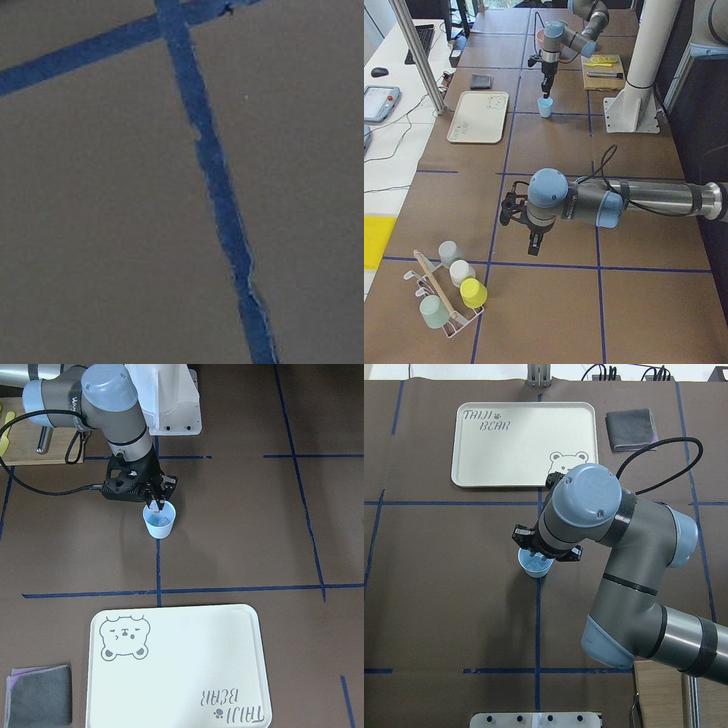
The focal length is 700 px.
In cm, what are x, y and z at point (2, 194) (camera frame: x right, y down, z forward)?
(-7.2, 0.5, 28.3)

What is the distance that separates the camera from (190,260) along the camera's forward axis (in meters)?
0.261

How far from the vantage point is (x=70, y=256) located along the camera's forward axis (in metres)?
0.273

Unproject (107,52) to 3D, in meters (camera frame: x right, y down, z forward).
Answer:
(-0.029, -0.050, 0.277)

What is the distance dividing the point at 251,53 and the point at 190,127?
35 millimetres

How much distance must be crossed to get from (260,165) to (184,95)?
0.130 feet

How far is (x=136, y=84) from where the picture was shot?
0.273m

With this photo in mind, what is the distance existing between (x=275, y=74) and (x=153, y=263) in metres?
0.084

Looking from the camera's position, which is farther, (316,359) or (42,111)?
(42,111)

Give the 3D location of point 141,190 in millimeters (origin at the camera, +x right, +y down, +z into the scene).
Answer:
(-16, 4, 269)

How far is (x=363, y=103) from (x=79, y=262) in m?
0.122

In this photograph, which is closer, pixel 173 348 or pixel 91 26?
pixel 173 348

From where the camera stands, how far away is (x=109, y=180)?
0.272 m

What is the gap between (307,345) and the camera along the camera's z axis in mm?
248

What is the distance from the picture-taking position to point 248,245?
0.843 ft

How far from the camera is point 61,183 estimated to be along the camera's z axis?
0.909 feet

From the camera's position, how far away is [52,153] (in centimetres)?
27.9

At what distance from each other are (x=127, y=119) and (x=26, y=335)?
0.310 feet

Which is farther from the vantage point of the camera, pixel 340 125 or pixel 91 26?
pixel 91 26

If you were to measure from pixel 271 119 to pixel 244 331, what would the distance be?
7.9 centimetres

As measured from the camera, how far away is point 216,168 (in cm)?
26.3
